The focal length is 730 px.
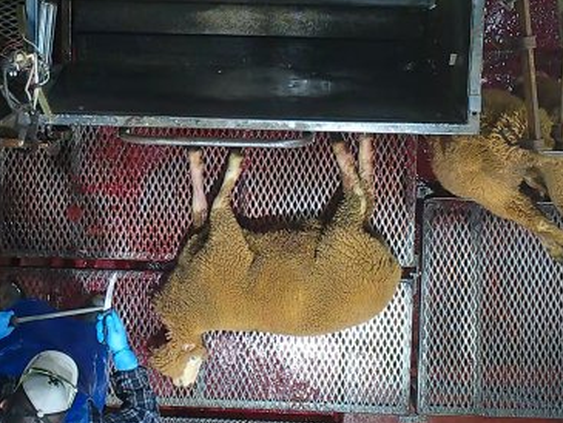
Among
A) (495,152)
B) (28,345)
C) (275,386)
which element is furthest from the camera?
(275,386)

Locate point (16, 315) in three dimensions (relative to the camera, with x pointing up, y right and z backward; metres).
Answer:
(-0.51, -1.29, -3.43)

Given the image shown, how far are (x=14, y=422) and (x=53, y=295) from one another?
67.3 inches

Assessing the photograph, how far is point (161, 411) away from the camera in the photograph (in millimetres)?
4543

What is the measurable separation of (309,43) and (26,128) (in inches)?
63.8

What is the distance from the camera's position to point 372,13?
398 cm

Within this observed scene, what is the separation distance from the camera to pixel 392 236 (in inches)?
170

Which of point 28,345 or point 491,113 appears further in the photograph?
point 491,113

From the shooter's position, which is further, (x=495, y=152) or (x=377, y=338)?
(x=377, y=338)

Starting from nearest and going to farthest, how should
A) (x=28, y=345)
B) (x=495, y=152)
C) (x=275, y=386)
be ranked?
(x=28, y=345) < (x=495, y=152) < (x=275, y=386)

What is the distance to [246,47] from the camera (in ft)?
13.0

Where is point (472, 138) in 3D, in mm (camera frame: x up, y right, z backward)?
(373, 951, -3781)

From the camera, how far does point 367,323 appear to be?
173 inches

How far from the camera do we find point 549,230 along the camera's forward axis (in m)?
3.92

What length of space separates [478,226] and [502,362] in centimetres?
81

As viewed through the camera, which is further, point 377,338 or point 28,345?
point 377,338

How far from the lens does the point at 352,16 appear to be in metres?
3.98

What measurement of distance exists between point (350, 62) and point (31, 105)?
1.75 metres

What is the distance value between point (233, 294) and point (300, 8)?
158cm

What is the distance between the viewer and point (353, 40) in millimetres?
4014

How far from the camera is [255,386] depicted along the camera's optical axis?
4412 millimetres

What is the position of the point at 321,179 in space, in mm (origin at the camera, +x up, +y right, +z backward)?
(183, 221, -4192)

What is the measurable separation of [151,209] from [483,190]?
1810mm
